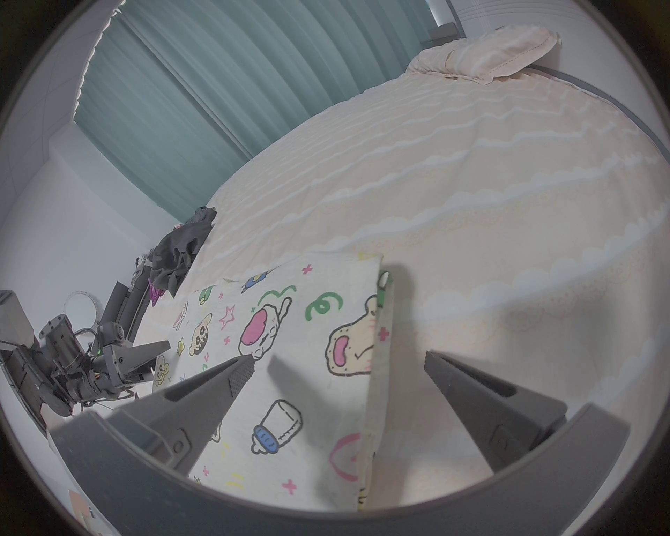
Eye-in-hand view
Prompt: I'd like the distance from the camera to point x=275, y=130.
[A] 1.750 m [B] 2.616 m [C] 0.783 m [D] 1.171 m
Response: D

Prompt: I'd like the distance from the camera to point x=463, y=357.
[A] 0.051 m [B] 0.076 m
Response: B

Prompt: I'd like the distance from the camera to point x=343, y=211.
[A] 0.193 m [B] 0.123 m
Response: A

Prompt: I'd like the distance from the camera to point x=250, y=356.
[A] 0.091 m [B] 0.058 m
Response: A

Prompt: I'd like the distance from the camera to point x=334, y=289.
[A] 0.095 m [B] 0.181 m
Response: A

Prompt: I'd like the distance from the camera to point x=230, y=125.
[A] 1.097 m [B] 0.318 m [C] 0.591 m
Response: A

